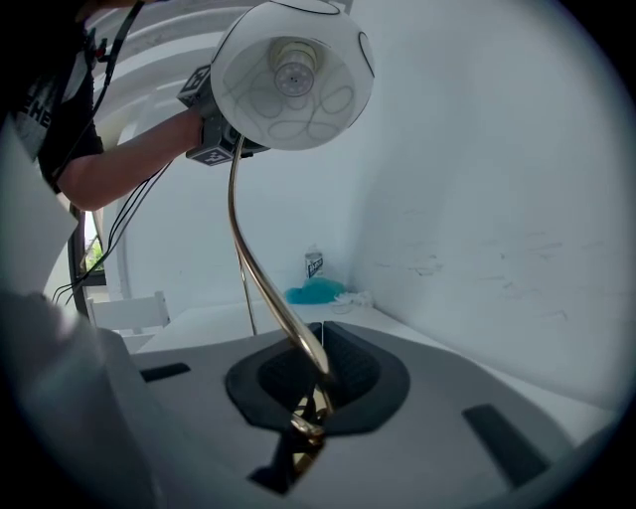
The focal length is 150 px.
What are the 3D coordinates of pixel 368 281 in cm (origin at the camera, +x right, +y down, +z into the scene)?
(14.1, 8.8, 42.8)

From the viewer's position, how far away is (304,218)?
0.569 metres

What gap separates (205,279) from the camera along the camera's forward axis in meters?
0.468

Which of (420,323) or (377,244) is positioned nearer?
(420,323)

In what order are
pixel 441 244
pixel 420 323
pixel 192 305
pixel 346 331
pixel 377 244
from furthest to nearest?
pixel 192 305
pixel 377 244
pixel 420 323
pixel 441 244
pixel 346 331

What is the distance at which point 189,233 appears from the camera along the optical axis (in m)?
0.445

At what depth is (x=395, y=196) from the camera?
0.301m

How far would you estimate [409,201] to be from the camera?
0.870 ft

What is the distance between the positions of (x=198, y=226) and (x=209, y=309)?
30.1cm

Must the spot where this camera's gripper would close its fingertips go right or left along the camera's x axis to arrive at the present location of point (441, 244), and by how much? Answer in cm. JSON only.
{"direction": "right", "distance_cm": 21.2}

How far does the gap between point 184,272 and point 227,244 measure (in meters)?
0.204

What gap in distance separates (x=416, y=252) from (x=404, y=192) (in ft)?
0.407

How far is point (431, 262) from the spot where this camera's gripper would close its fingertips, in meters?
0.246

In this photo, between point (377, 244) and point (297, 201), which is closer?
point (377, 244)

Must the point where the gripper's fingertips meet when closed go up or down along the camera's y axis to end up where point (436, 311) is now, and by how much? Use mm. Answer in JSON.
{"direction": "down", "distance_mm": 55}

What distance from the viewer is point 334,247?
592mm

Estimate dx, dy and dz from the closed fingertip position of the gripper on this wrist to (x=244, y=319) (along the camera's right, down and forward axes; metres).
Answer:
(-0.202, 0.133, 0.262)

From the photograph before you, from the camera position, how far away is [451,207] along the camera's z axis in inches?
7.35

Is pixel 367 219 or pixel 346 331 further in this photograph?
pixel 367 219

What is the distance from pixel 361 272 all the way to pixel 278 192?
420mm

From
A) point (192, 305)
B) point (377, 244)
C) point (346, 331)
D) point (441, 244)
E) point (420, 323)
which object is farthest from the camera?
point (192, 305)

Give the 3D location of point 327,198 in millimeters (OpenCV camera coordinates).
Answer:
(28, -220, 590)

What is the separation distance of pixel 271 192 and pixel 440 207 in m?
0.528

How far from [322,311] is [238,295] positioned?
12.96 inches

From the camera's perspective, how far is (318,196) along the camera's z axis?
22.92 inches

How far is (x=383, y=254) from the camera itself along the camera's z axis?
36.1cm

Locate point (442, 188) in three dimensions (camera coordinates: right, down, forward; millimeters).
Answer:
(201, -105, 195)
